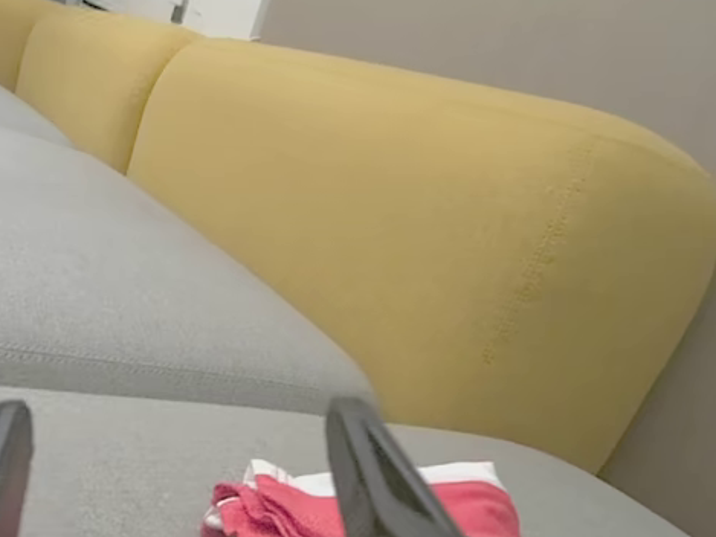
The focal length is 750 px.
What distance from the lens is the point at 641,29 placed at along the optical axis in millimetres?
1168

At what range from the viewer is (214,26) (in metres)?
2.133

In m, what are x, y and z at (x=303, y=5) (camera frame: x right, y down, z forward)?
(-0.134, -0.608, 1.836)

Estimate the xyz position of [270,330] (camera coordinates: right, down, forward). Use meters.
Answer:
(-0.093, 0.067, 0.816)

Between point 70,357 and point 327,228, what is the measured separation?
50.7 centimetres

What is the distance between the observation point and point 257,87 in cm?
130.2

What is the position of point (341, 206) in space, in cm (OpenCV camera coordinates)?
(-2.4, -8.0, 103.6)

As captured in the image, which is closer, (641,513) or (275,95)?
(641,513)

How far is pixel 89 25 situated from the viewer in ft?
6.729

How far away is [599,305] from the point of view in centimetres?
86.4

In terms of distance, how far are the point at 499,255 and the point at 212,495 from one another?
53.6cm

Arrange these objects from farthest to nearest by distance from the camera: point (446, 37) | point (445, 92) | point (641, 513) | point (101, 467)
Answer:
point (446, 37)
point (445, 92)
point (641, 513)
point (101, 467)

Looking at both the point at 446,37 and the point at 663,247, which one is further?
the point at 446,37

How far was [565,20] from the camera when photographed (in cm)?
126.7

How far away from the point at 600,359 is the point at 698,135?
348 mm

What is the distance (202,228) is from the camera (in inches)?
51.84

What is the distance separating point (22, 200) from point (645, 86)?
0.836 m

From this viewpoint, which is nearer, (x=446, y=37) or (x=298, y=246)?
(x=298, y=246)

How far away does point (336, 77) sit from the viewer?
1.170 m

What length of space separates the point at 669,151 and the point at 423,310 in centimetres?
30.8

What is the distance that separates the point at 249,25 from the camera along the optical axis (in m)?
1.973

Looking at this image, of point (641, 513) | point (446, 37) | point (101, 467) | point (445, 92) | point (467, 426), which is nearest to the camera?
point (101, 467)

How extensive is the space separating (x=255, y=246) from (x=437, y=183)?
0.351 meters
